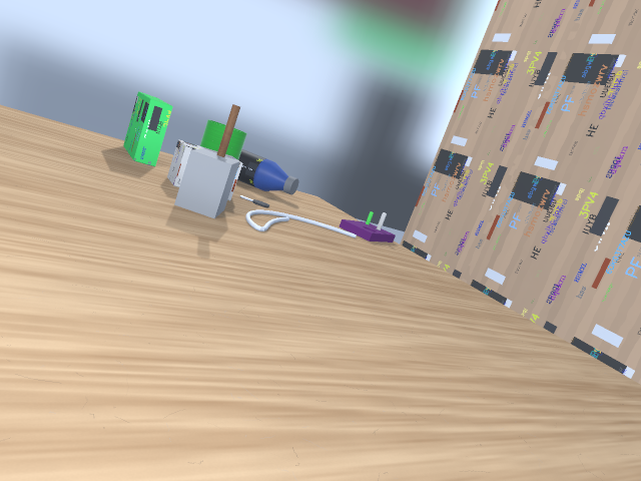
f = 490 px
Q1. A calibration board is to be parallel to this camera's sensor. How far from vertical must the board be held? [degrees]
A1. 11

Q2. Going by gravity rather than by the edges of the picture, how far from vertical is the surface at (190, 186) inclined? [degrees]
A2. 0

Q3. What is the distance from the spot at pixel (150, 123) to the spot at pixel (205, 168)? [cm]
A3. 22

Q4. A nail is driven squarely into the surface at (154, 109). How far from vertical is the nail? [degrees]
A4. 89

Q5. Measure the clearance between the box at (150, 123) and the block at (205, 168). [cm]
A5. 15

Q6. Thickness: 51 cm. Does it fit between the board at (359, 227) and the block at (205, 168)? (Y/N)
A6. N

